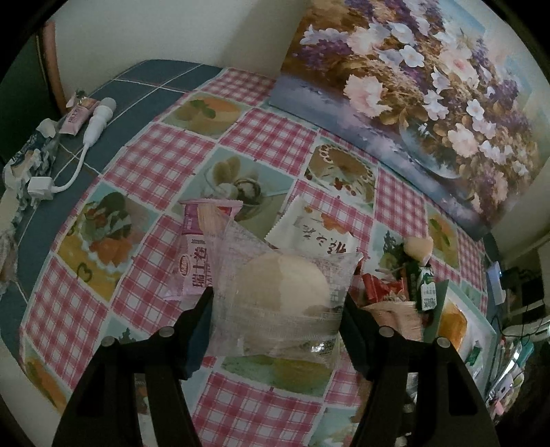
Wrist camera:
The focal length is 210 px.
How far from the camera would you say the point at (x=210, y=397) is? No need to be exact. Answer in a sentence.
Its depth is about 152 mm.
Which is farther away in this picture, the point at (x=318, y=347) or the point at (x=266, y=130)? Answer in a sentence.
That's the point at (x=266, y=130).
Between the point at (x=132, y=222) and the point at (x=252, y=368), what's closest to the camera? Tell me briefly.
Going with the point at (x=252, y=368).
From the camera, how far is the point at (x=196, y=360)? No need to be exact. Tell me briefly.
Maybe 72 mm.
